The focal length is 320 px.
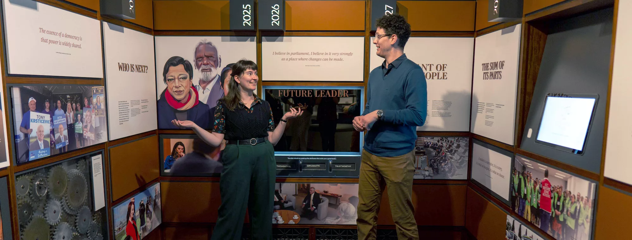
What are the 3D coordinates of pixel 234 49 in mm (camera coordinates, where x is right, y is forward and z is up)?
(-809, 3184, 701)

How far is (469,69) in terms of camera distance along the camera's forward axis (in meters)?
3.19

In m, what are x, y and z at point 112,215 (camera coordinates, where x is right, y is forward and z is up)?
(-1.67, 2.64, -0.79)

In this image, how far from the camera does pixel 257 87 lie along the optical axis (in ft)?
10.6

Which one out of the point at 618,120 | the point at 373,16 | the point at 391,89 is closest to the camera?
the point at 618,120

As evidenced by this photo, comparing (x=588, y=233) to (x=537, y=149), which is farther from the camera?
(x=537, y=149)

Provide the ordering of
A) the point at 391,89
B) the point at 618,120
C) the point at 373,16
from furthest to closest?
the point at 373,16 → the point at 391,89 → the point at 618,120

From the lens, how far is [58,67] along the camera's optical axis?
209 cm

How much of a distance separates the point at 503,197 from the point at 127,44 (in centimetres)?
345

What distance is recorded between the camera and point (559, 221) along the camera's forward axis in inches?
82.0

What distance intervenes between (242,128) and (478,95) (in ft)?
7.29

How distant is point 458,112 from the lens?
324 cm

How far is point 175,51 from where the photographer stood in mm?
3209

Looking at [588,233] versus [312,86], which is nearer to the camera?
[588,233]

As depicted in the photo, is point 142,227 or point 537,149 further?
point 142,227

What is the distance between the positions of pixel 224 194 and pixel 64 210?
1045mm

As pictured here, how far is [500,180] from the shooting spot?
8.95 feet

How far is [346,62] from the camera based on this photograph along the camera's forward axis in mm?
3186

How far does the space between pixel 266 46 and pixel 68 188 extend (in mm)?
1964

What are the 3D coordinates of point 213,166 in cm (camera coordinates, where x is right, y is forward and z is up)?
(-107, 334, -48)

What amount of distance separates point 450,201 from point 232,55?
269 centimetres

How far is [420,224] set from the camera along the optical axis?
3.38 metres

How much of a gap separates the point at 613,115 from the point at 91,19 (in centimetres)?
334
